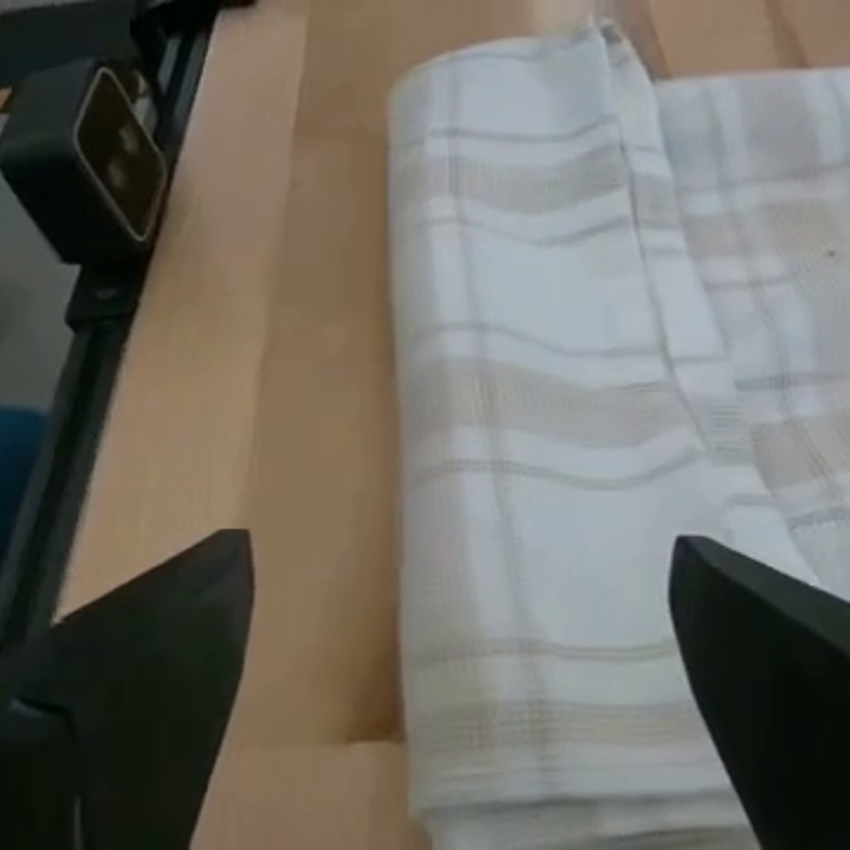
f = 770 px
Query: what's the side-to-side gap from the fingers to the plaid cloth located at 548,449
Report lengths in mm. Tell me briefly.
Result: That's 24 mm to the right.
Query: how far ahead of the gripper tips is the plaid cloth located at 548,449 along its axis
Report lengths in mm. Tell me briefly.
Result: 67 mm more.
